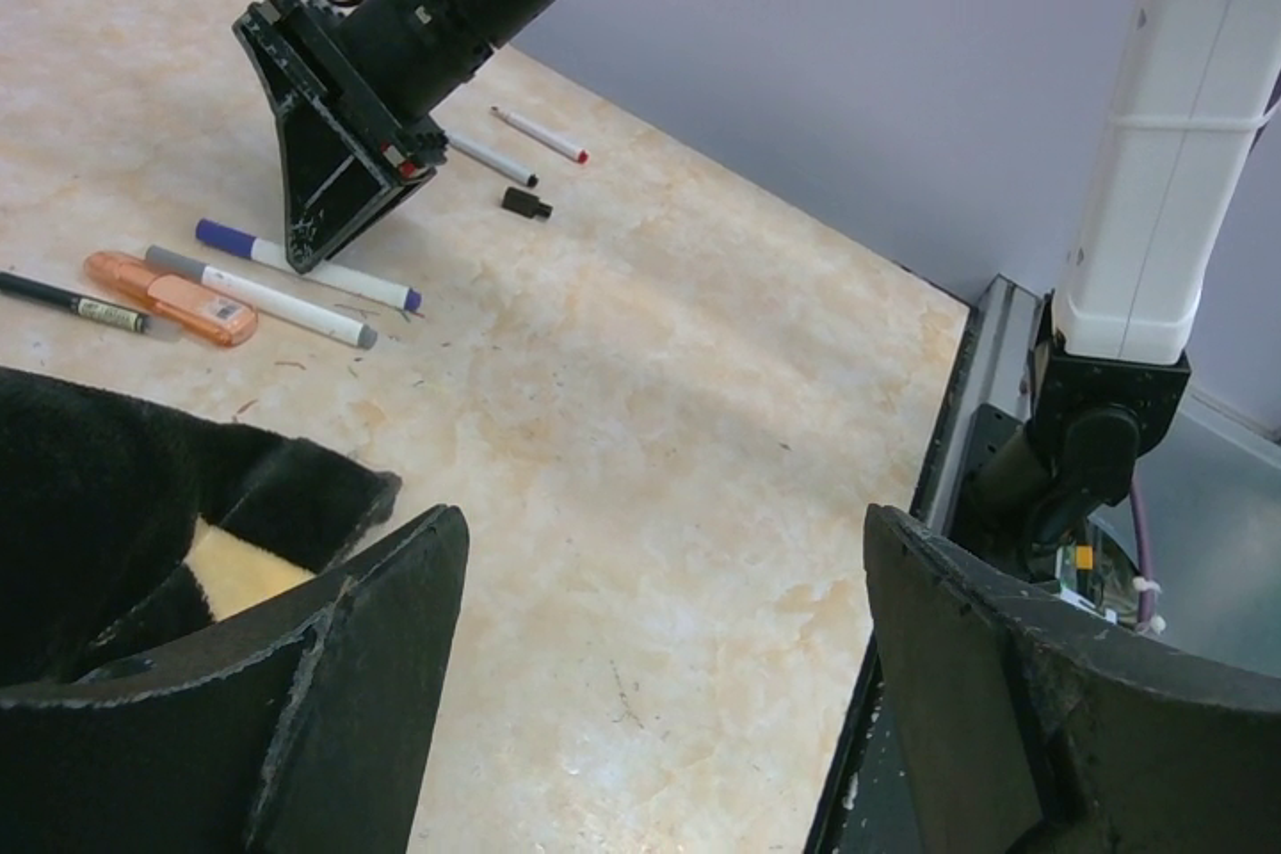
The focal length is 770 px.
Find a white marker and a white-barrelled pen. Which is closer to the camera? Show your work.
White marker: at (276, 303), depth: about 40.2 cm
White-barrelled pen: at (486, 155), depth: about 56.4 cm
Compare the depths: 40.2 < 56.4
Answer: white marker
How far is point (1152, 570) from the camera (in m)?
0.505
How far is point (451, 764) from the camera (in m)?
0.293
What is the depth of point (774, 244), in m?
0.625
